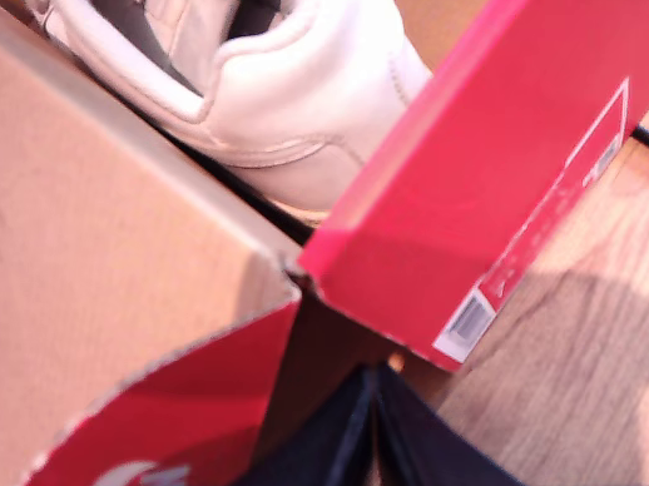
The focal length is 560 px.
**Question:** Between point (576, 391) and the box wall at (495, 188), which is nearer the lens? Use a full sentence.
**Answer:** Between the box wall at (495, 188) and point (576, 391), the lens is nearest to the box wall at (495, 188).

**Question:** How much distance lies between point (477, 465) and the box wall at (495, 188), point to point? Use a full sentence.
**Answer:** The estimated distance from the box wall at (495, 188) to point (477, 465) is 5.6 cm.

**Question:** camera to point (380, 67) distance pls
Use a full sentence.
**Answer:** From the look of it, point (380, 67) is 14.5 cm from the camera.

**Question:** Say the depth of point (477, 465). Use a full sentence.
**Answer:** The estimated depth of point (477, 465) from the camera is 8.3 cm.

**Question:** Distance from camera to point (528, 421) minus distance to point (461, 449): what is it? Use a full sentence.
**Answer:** How much farther point (528, 421) is than point (461, 449) from the camera: 8.2 cm.

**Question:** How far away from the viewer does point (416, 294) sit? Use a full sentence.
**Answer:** In this image, the depth of point (416, 294) is roughly 11.2 cm.

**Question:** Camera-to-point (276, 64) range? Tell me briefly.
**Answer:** The camera's distance to point (276, 64) comes out to 13.4 cm.

